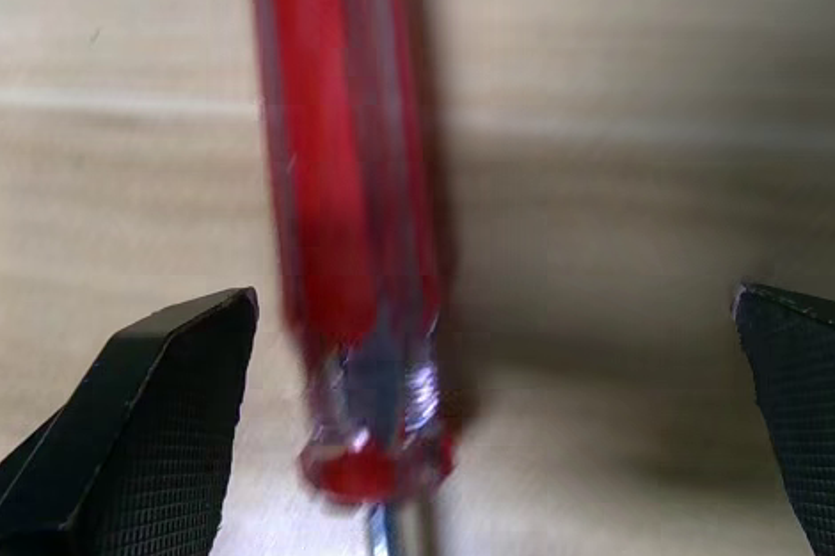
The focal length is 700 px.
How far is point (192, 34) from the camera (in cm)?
12.8
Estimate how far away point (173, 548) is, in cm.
7.3
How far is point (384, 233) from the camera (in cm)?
10.6
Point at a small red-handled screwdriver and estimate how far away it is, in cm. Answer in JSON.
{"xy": [350, 194], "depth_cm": 10.5}
